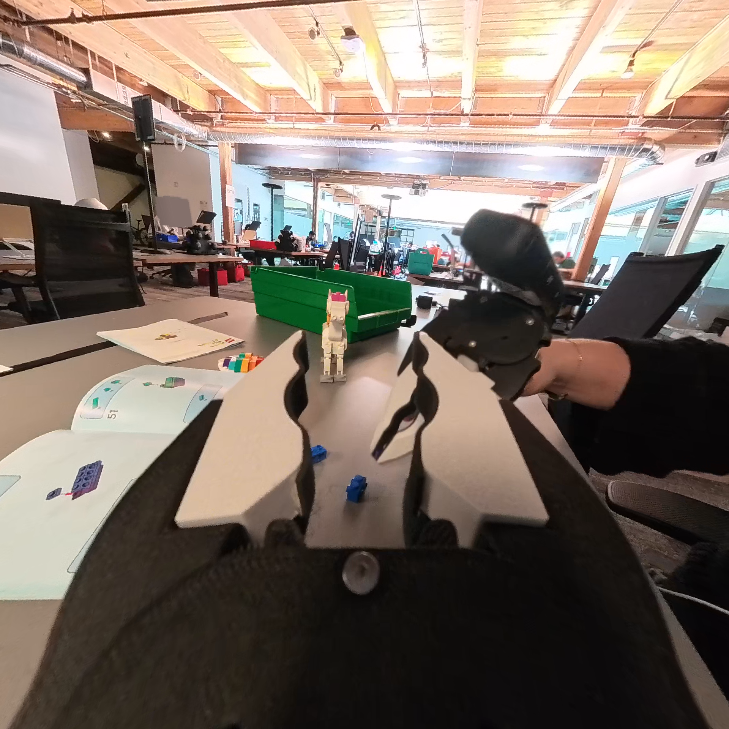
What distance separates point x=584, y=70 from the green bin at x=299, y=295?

around 5.07 meters

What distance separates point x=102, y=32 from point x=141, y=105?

around 3.37 meters

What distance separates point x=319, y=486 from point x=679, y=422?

around 0.29 meters

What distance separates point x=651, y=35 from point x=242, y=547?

around 5.82 meters

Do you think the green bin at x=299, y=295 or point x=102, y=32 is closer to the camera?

the green bin at x=299, y=295

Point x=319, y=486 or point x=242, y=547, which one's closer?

point x=242, y=547

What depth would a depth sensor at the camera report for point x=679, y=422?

around 0.25 meters

